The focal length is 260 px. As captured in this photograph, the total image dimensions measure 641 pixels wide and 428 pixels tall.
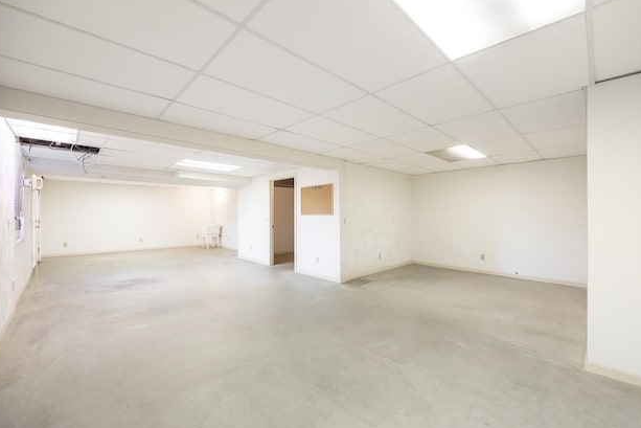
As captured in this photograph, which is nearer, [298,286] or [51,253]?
[298,286]

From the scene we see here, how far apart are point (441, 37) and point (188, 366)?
310 cm

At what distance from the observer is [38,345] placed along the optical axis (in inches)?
103

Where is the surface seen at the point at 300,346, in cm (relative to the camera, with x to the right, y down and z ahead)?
(-20, 132, 263)

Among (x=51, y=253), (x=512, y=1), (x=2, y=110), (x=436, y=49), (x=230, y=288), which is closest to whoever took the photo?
(x=512, y=1)

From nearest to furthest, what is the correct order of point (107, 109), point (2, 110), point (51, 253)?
1. point (2, 110)
2. point (107, 109)
3. point (51, 253)

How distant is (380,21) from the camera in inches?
55.4

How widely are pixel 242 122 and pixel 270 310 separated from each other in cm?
244

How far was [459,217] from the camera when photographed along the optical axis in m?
6.25

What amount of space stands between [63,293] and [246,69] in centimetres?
503

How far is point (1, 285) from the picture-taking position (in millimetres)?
2877

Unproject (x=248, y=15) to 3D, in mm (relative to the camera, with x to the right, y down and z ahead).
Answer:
(-370, -1016, 1344)

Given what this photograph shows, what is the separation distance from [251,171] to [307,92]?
4.52m

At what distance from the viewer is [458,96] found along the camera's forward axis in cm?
231

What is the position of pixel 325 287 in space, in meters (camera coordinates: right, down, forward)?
(0.09, 1.31, 4.75)

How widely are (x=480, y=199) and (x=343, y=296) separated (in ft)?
13.1

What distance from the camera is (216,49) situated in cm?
162

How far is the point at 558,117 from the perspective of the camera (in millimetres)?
2840

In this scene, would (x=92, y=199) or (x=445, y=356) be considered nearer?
(x=445, y=356)

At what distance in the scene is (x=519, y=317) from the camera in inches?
134

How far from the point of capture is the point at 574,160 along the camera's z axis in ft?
15.7

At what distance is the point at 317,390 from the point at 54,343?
109 inches

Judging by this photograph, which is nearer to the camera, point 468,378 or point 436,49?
point 436,49
